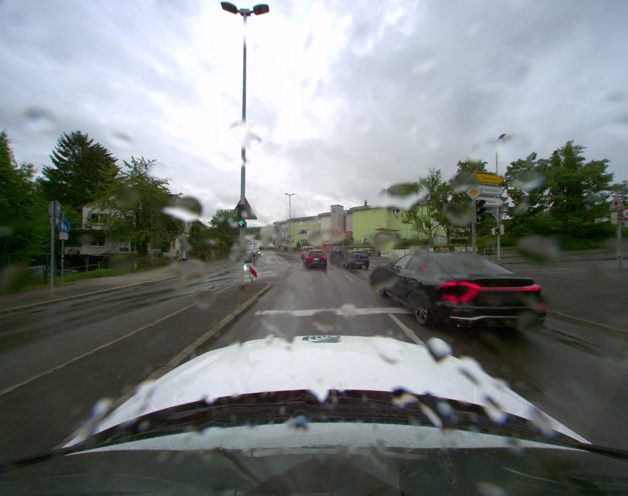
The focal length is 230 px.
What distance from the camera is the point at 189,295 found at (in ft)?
27.0

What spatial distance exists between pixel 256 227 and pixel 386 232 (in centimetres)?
4753

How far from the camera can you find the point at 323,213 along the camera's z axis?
67287 mm

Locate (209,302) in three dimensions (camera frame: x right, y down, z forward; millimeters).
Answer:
(-2971, 1499, 6402)

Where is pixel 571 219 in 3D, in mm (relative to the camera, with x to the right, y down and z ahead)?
(33588, -3619, 31178)

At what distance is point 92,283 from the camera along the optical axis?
37.2 feet

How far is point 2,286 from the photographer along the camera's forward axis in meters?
8.54

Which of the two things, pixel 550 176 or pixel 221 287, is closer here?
pixel 221 287

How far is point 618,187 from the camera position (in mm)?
29354

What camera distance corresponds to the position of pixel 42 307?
22.4 feet

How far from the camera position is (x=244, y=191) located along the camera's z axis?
8.51 metres

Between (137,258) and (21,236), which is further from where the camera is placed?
(137,258)

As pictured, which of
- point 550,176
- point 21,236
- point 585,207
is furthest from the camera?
point 585,207

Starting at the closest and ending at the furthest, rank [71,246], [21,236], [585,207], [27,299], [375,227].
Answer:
[27,299] → [21,236] → [71,246] → [585,207] → [375,227]

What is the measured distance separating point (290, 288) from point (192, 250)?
2402cm

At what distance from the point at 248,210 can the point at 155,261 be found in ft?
74.6

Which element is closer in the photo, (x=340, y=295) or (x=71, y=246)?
(x=340, y=295)

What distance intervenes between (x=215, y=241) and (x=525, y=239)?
47.4 m

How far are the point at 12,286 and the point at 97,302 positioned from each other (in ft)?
16.3

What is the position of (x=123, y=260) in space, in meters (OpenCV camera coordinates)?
(-24.36, 1.67, 29.34)

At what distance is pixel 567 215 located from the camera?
1303 inches

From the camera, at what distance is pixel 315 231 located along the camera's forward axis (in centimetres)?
7314

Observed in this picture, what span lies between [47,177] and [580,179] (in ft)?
164
